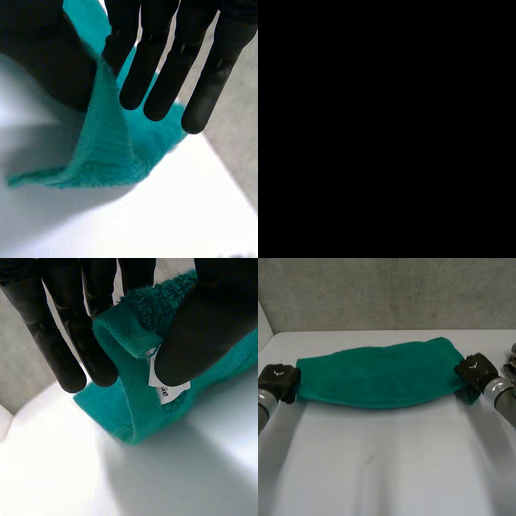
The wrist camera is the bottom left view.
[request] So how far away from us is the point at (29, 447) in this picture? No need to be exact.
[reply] 38 cm or so.
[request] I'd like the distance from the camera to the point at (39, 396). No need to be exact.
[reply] Roughly 59 cm from the viewpoint.
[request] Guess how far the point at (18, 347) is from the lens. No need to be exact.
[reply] That's 56 cm.
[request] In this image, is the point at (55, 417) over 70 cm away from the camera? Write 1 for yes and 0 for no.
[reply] 0
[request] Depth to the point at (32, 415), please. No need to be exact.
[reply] 51 cm.
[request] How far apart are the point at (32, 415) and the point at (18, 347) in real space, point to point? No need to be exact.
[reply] About 20 cm apart.
